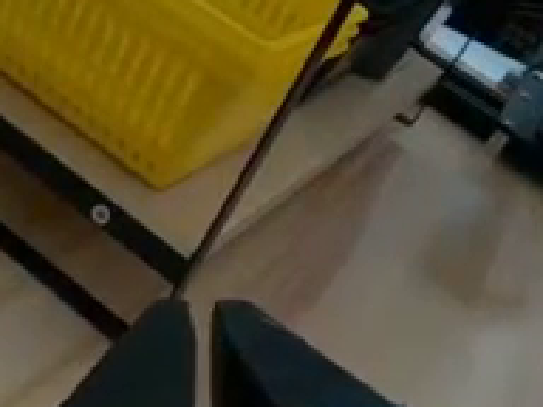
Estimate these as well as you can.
**Question:** Farther one, the spot at (111, 329) or the spot at (397, 18)?
**Answer:** the spot at (397, 18)

**Question:** Quick one: depth of the spot at (315, 168)? No need to be exact.
**Answer:** 44 centimeters

**Question:** quick q: the spot at (499, 346) farther from cam than the spot at (74, 131)? Write 1 for yes and 0 for no.
**Answer:** 1

**Question:** Range to the spot at (24, 142)? No need to be exact.
**Answer:** 32 centimeters

**Question:** Give me the depth of the spot at (72, 241). No need to be exact.
**Answer:** 35 centimeters

